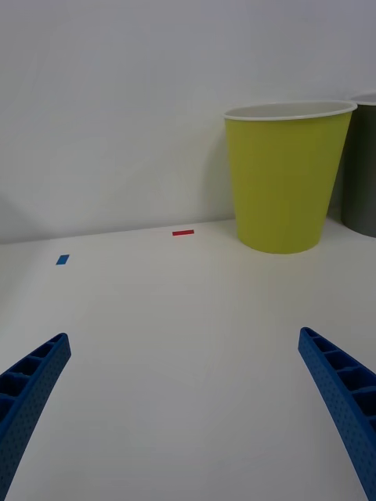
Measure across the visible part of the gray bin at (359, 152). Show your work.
Physical size: about 25.3 cm
Edge pixels: (358, 96), (358, 232)
Size in the image = 232 - 96 = 136 px
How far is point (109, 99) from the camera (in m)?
0.561
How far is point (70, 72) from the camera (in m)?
0.536
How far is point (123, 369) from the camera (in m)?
0.346
